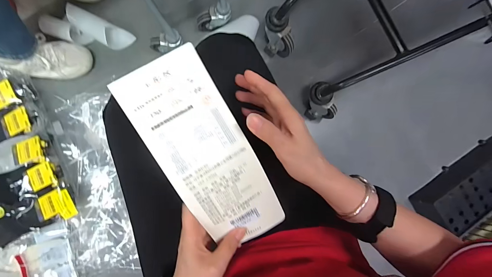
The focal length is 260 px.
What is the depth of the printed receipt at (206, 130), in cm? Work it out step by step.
Endpoints: (149, 63), (250, 240)
True span ≈ 21.5 cm
Span in pixels = √((250 - 149)² + (240 - 63)²) = 204 px
Depth = focal length × true span / span in pixels = 260 × 21.5 / 204 = 27.4 cm
